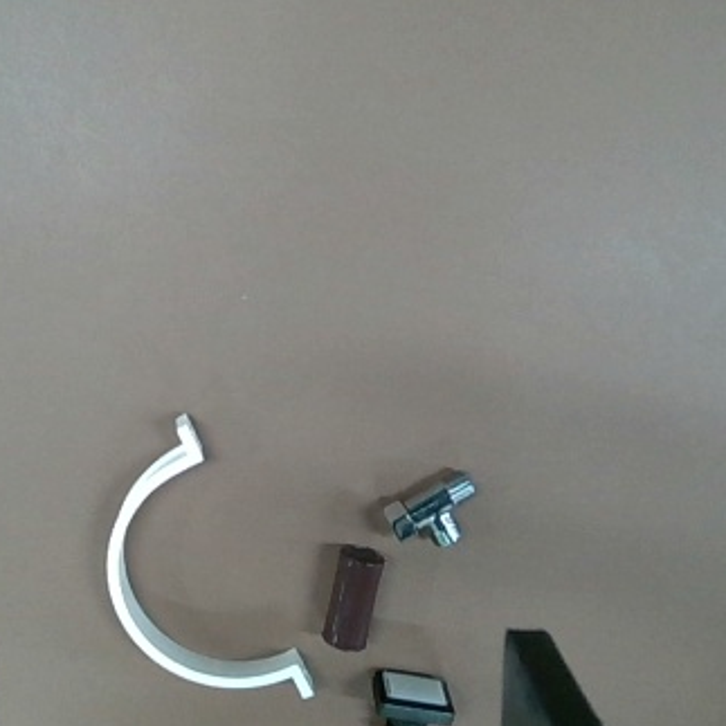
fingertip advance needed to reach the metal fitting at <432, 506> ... 384 mm
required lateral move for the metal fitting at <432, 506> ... Right
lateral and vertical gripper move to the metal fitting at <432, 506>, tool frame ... Right by 93 mm, then down by 72 mm
